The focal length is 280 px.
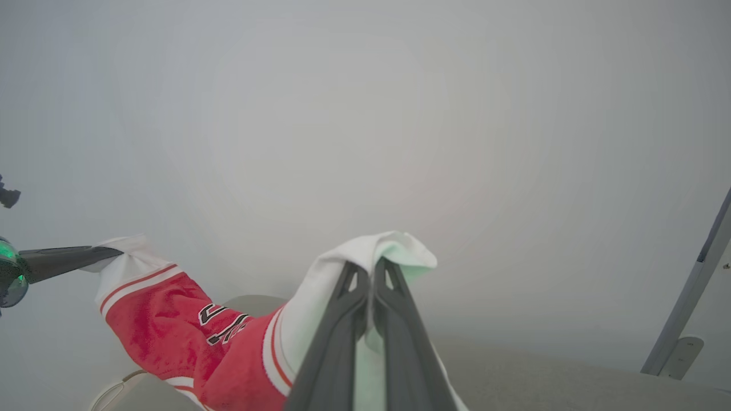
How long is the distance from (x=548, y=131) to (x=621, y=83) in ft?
0.316

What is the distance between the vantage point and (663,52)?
31.5 centimetres

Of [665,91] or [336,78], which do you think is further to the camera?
[336,78]

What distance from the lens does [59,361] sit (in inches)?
29.74

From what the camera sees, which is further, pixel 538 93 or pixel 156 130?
pixel 156 130

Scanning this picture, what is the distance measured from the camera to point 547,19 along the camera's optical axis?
35.2 cm

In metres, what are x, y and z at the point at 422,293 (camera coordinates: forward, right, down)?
(0.682, 0.138, 0.164)

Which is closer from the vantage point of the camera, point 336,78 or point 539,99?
point 539,99

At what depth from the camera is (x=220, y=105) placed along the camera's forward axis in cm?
66.1

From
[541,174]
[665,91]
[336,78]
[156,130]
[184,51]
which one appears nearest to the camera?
[665,91]

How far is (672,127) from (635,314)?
0.327 metres

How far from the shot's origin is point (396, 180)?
563 millimetres

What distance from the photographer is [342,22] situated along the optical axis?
1.516ft

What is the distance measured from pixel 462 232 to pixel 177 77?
759 mm

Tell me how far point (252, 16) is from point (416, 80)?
1.112 ft

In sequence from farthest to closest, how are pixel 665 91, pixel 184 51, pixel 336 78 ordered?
1. pixel 184 51
2. pixel 336 78
3. pixel 665 91

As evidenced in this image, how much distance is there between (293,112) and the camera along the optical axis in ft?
1.929

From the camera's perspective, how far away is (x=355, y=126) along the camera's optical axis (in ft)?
1.781

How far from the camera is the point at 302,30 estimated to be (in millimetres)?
495

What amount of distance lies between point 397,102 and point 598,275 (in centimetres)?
46.3

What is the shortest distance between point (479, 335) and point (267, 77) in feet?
2.439

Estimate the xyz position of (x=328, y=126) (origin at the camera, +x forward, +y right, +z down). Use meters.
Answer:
(0.569, -0.075, -0.202)

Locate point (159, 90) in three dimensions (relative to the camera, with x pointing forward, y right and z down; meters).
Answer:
(0.721, -0.540, -0.355)
